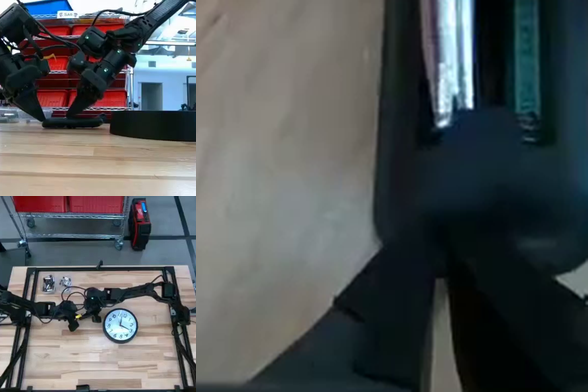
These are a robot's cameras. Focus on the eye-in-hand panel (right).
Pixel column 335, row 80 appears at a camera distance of one hundred thirty-two millimetres.
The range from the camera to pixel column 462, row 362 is ninety-five millimetres.
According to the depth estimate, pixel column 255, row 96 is one hundred thirty millimetres from the camera.
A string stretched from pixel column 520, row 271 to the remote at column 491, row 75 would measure forty-four millimetres.
